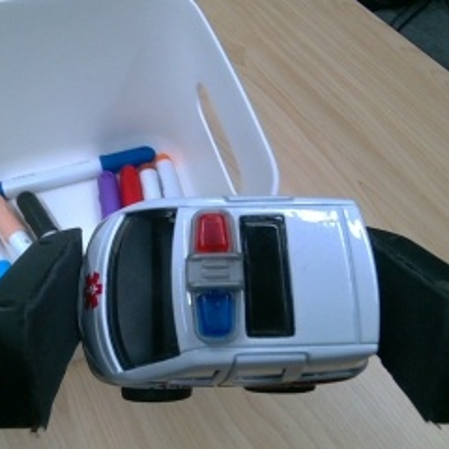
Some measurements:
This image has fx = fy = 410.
A tool is carried from the toy car at (229, 281) straight over to the purple-capped marker at (107, 180). Does it head left or right in the picture?
A: right B: left
B
To give the purple-capped marker at (107, 180) more sideways clearance from the toy car at (229, 281), which way should the purple-capped marker at (107, 180) be slid in the image, right or left?
A: left B: right
A
If a depth image from this camera shows near things brighter, would the purple-capped marker at (107, 180) appear darker than the toy car at (229, 281)?
A: no B: yes
B
Assuming they are the same real size, which would fill more of this camera's frame, the purple-capped marker at (107, 180) or the toy car at (229, 281)?
A: the purple-capped marker B: the toy car
B
